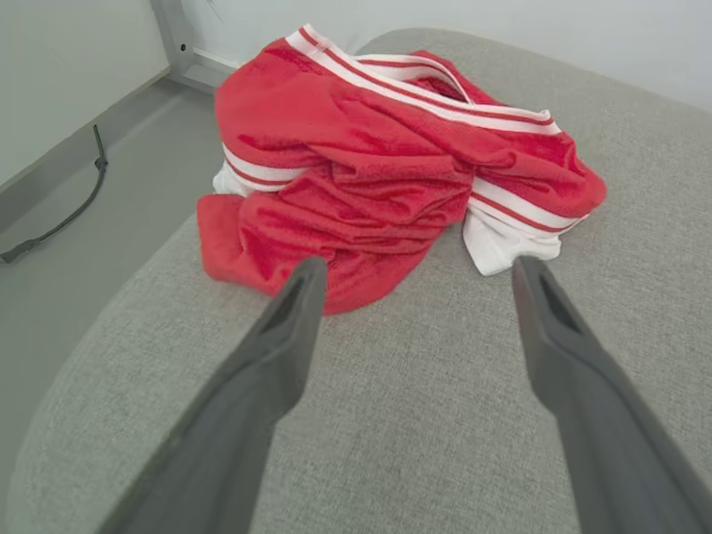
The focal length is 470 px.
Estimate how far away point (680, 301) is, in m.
0.262
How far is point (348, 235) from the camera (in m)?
0.236
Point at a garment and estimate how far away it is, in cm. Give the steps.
Pixel: (376, 176)
Endpoints: (223, 148), (573, 227)
Span in the image = sqrt((573 - 223)^2 + (227 - 148)^2) = 359 px
True span ≈ 19.0 cm
Depth = focal length * true span / span in the image = 470 * 19.0 / 359 = 24.9 cm
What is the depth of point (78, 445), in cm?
21.8
